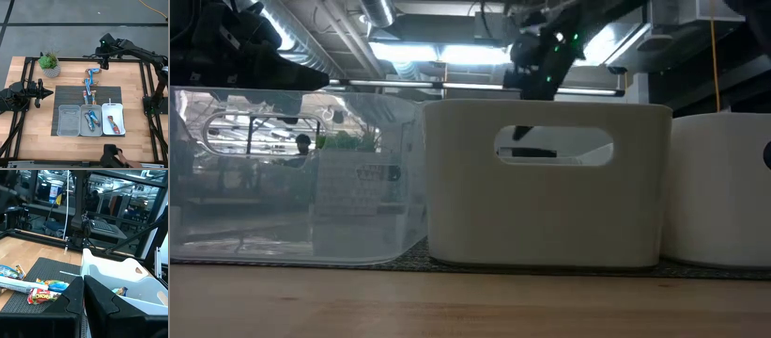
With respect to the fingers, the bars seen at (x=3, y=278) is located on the left.
